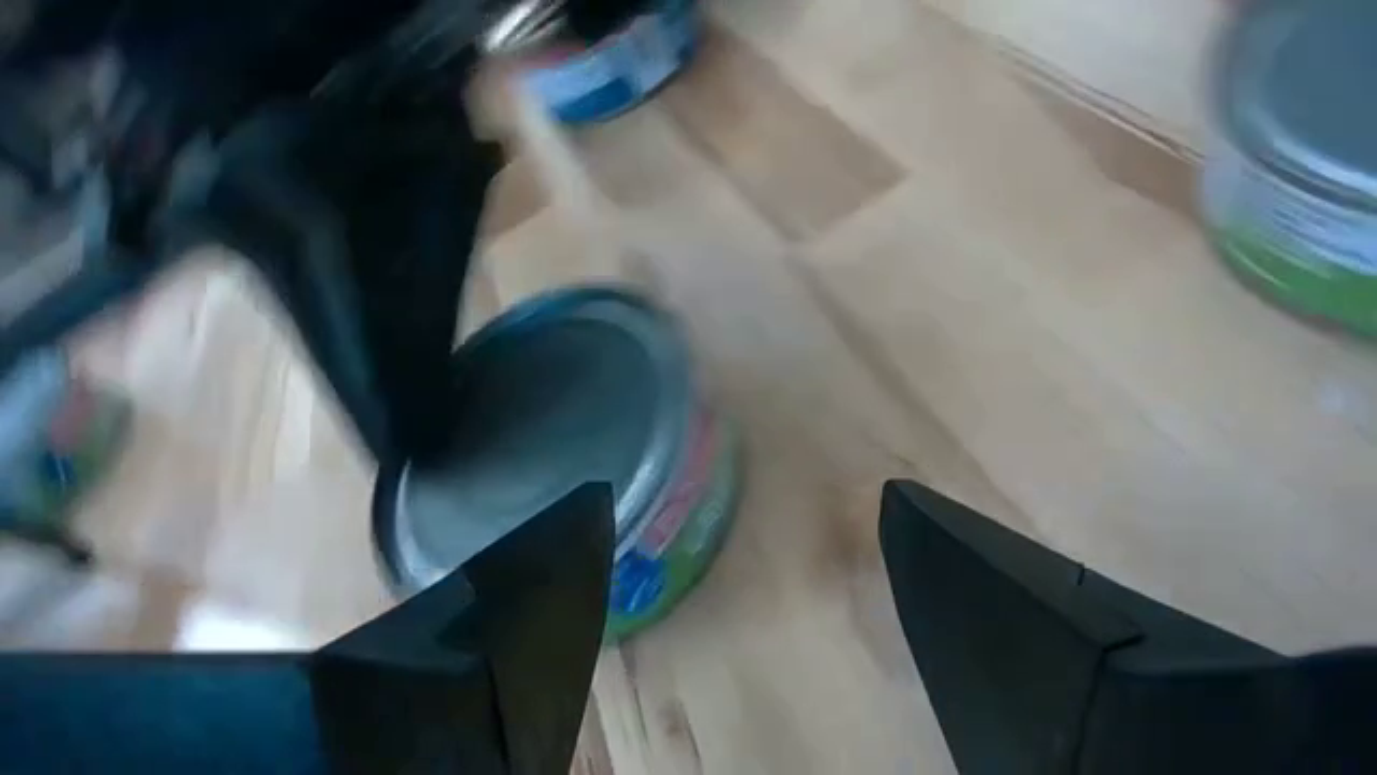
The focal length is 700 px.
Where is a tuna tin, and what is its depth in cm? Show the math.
Pixel: (581, 399)
Edges: (461, 414), (720, 545)
Apparent span = sqrt((720 - 461)^2 + (545 - 414)^2) = 290 px
Physical span: about 6.9 cm
Depth = focal length * physical span / apparent span = 700 * 6.9 / 290 = 16.7 cm
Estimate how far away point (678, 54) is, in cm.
28.3
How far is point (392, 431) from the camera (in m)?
0.164
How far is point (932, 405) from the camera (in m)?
0.154
